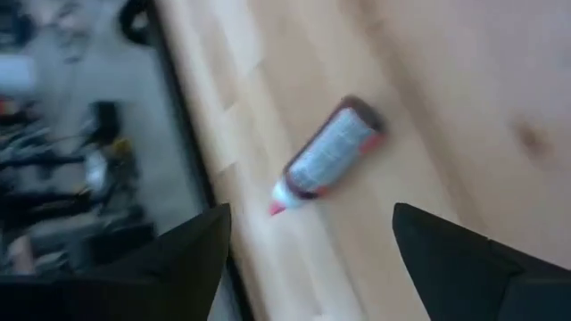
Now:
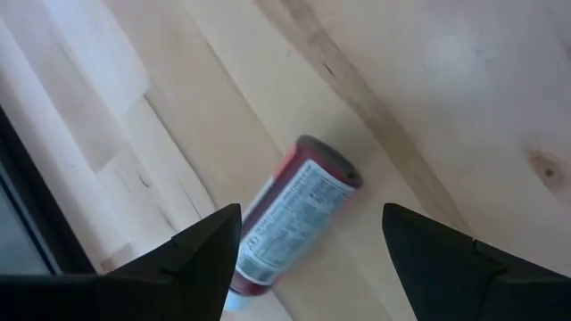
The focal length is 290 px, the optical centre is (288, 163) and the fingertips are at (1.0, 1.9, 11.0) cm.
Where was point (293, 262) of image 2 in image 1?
[329, 179]
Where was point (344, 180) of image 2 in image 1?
[371, 125]
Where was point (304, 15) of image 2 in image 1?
[368, 13]
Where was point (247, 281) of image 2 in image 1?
[299, 188]
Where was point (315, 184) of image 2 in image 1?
[348, 125]
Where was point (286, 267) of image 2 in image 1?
[325, 181]
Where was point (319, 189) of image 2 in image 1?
[350, 129]
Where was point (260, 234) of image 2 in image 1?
[310, 155]
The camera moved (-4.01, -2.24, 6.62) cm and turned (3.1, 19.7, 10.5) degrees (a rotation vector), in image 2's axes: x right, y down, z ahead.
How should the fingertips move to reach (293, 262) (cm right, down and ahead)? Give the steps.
Same point in image 1: (329, 179)
Lens distortion: small
Corrected for the turn = (329, 179) rotated by (-3.1, -19.7, -10.5) degrees = (232, 197)
Shift in y = 197 - 262 = -65 px
Pixels from centre = 197 - 163 = 34 px
Depth = (focal length * move down - pixels from centre * move ahead) / shift = (290 * (-2.24) - 34 * 6.62) / (-65) = (-649.6 - 225.08) / (-65) = -874.68 / (-65) = 13.5 cm
Right of the camera = (x - centre x) * depth / focal length = (293 - 288) * 13.5 / 290 = 0.2 cm
Down from the camera = (y - centre y) * depth / focal length = (262 - 163) * 13.5 / 290 = 4.6 cm
Offset = (right, down, depth) - fingertips = (0.2, 4.6, 13.5) - (1.0, 1.9, 11.0) = (-0.8, 2.7, 2.5) cm
Is that point where the fingertips would close? no
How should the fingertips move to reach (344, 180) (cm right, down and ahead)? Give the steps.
Same point in image 1: (371, 125)
Lens distortion: small
Corrected for the turn = (371, 125) rotated by (-3.1, -19.7, -10.5) degrees = (263, 137)
Shift in x = 263 - 344 = -81 px
Pixels from centre = 263 - 288 = -25 px
Depth = (focal length * move right - pixels from centre * move ahead) / shift = (290 * (-4.01) - (-25) * 6.62) / (-81) = (-1162.9 - (-165.5)) / (-81) = -997.4 / (-81) = 12.3 cm
Right of the camera = (x - centre x) * depth / focal length = (344 - 288) * 12.3 / 290 = 2.4 cm
Down from the camera = (y - centre y) * depth / focal length = (180 - 163) * 12.3 / 290 = 0.7 cm
Offset = (right, down, depth) - fingertips = (2.4, 0.7, 12.3) - (1.0, 1.9, 11.0) = (1.4, -1.2, 1.3) cm
Is that point where the fingertips would close? no
